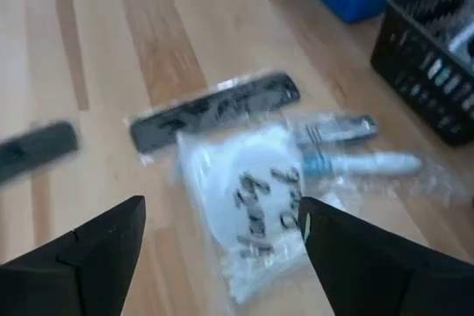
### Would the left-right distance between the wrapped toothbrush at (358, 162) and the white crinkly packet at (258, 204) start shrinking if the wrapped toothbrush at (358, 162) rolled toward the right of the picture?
no

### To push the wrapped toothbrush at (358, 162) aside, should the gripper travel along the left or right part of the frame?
right

